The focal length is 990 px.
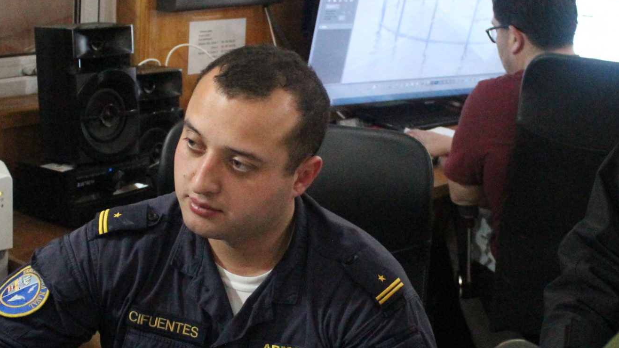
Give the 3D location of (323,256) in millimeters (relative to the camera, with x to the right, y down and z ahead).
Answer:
(23, 133, 1592)

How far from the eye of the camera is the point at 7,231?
2.14 metres

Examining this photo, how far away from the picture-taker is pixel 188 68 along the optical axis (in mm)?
3031

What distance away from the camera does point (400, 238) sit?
6.56 ft

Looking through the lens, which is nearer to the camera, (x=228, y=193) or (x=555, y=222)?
(x=228, y=193)

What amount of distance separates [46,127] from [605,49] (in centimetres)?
205

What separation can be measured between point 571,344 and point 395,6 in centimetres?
231

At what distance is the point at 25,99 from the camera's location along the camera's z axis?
2.69 meters

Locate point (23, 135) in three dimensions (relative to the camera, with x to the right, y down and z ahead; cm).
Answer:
(-76, -10, 266)

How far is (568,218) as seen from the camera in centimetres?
243

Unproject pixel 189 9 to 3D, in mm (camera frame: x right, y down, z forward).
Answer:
(-344, -472, 2882)

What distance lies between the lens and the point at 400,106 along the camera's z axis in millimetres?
3675

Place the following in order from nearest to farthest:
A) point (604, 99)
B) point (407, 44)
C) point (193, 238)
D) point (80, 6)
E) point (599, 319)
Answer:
point (599, 319) → point (193, 238) → point (604, 99) → point (80, 6) → point (407, 44)

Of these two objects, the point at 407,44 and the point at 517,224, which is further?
the point at 407,44

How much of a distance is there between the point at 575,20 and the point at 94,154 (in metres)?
1.40

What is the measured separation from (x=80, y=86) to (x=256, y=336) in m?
1.10

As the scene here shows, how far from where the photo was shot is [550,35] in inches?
110

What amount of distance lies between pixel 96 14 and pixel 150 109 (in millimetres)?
373

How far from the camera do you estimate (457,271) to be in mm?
3177

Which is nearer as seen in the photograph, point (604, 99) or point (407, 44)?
point (604, 99)

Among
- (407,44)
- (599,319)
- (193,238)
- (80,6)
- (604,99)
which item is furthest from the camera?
(407,44)

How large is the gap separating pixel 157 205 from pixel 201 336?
0.81 ft

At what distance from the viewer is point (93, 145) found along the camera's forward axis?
8.08ft
